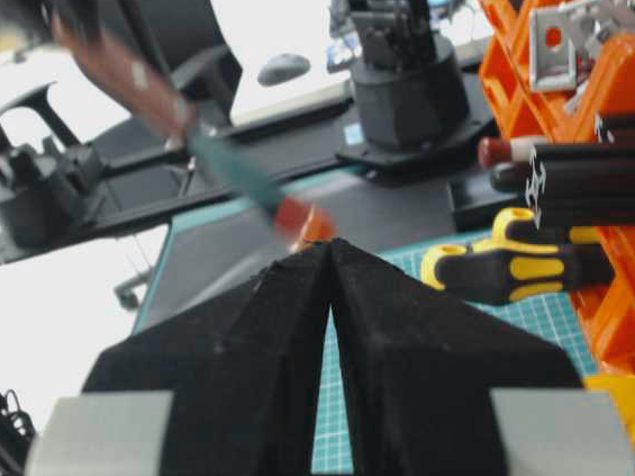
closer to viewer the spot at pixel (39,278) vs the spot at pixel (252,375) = the spot at pixel (252,375)
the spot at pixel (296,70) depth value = 116.5 cm
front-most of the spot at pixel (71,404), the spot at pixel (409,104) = the spot at pixel (71,404)
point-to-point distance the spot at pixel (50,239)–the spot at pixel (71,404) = 83.5 cm
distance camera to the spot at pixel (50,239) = 85.2 cm
